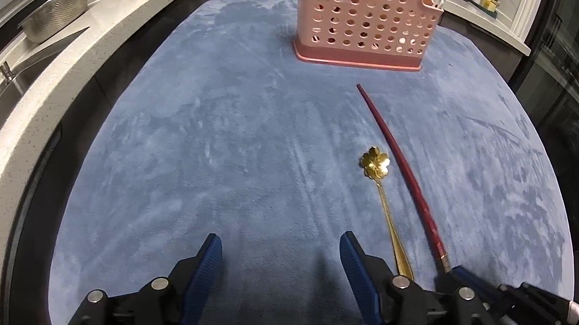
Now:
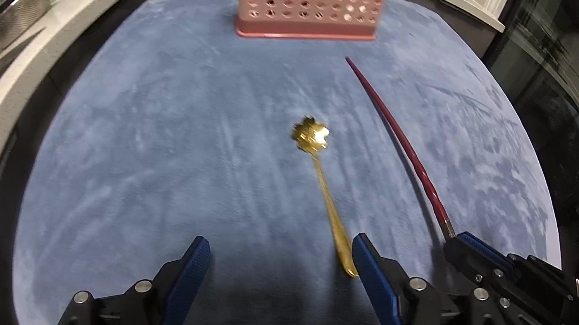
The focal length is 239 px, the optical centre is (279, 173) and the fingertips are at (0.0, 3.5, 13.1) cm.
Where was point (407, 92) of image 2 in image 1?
[451, 124]
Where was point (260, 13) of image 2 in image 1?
[322, 40]
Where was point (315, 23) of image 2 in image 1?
[370, 52]
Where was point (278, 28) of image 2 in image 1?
[337, 55]
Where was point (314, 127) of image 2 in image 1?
[378, 157]
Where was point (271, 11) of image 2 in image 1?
[332, 39]
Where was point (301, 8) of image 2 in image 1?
[359, 38]
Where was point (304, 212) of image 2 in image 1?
[371, 234]
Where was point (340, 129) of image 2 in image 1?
[398, 159]
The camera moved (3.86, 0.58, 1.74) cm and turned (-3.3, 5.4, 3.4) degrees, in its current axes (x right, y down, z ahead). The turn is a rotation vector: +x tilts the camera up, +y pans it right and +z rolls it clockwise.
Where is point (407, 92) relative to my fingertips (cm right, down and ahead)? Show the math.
In image 1: (451, 124)
Lens distortion: too large to triangulate
Depth by eye ≈ 22.6 cm
Right of the camera ≈ 14.2 cm
Down from the camera ≈ -8.9 cm
Offset = (right, down, depth) - fingertips = (14.2, -8.9, 22.6) - (0.0, 3.5, 13.1) = (14.2, -12.4, 9.5) cm
Between the fingers? no
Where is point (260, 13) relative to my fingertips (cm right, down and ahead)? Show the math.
In image 1: (322, 40)
Lens distortion: too large to triangulate
Depth by eye ≈ 22.6 cm
Right of the camera ≈ -2.1 cm
Down from the camera ≈ -18.1 cm
Offset = (right, down, depth) - fingertips = (-2.1, -18.1, 22.6) - (0.0, 3.5, 13.1) = (-2.1, -21.6, 9.5) cm
Between the fingers? no
